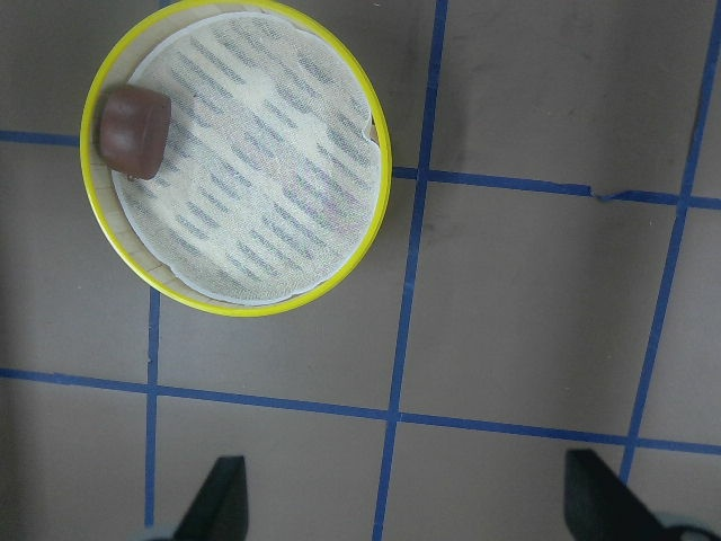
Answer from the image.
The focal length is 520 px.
additional distance the spot at pixel (x=252, y=461) beyond the spot at pixel (x=659, y=42): 9.7 centimetres.
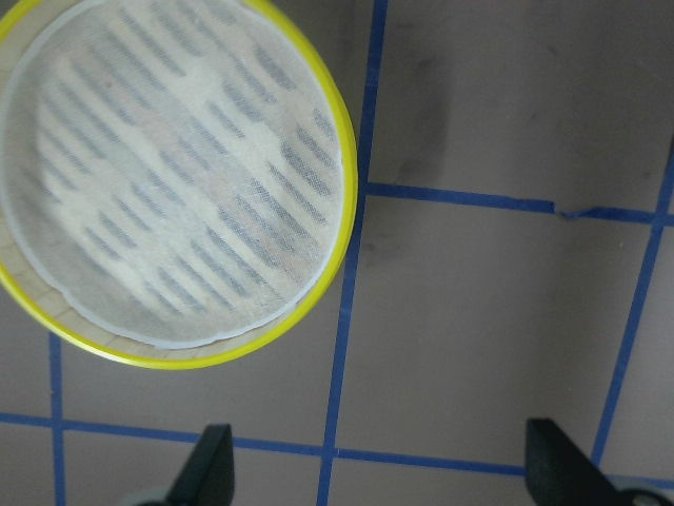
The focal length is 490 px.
additional distance the spot at pixel (x=42, y=487) beyond the spot at pixel (x=625, y=74): 10.0 centimetres.
